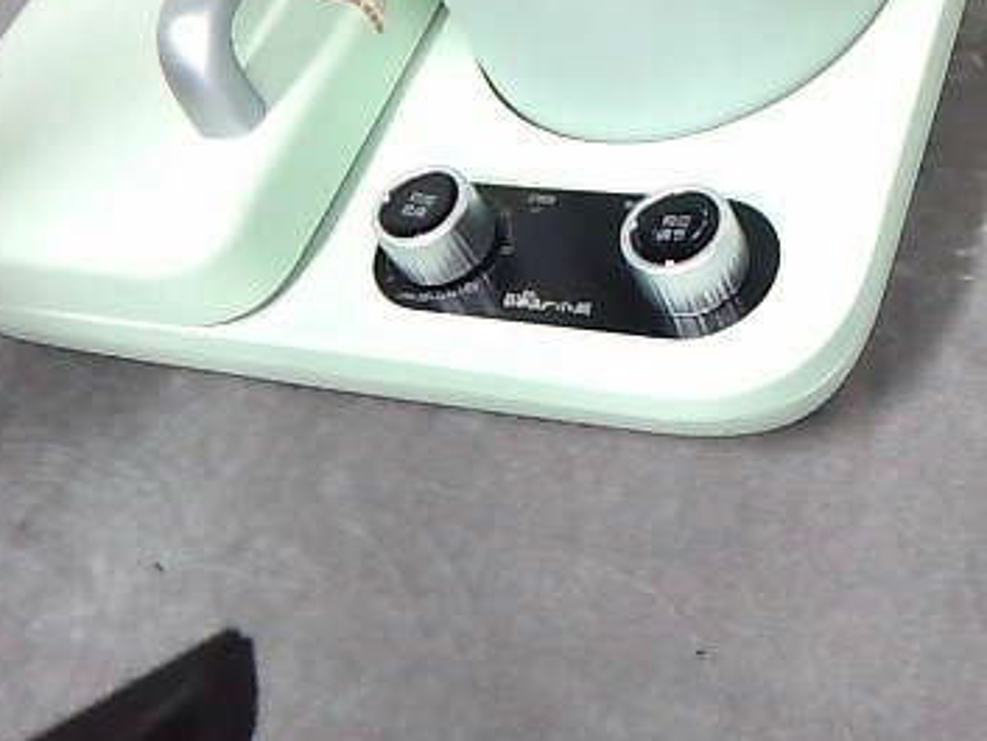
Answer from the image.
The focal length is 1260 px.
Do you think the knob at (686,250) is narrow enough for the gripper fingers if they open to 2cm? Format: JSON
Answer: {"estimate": false}
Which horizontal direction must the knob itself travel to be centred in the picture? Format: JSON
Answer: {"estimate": "left"}
